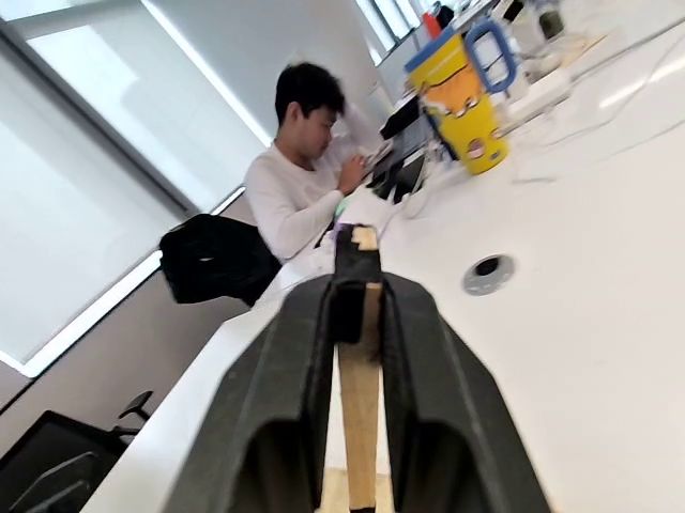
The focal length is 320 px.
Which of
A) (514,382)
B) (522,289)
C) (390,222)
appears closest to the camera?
(514,382)

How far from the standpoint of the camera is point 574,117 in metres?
0.467

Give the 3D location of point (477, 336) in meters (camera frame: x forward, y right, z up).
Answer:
(0.299, 0.120, -0.060)

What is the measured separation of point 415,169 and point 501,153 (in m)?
0.247

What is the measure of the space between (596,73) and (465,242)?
382 millimetres

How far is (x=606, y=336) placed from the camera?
225 millimetres

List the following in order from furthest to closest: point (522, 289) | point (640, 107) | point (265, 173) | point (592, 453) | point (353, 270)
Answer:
point (265, 173), point (640, 107), point (522, 289), point (592, 453), point (353, 270)

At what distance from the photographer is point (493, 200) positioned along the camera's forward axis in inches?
17.87

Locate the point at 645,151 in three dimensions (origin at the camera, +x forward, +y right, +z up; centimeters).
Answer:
(32.3, 30.0, 12.1)

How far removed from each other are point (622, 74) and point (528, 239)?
1.117 ft

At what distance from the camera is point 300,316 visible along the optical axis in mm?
74

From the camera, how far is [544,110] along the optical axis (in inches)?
21.48

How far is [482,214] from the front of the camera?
0.448 meters

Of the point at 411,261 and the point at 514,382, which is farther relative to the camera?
the point at 411,261

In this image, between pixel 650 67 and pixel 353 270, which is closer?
pixel 353 270

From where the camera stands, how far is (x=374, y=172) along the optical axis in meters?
1.027

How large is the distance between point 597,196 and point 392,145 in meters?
0.853

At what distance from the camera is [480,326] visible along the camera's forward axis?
0.306 meters

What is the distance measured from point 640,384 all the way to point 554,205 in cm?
22.4

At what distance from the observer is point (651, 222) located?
0.264 m

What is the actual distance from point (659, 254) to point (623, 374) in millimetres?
105

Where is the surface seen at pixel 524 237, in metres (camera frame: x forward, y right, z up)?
(0.353, 0.192, 0.036)
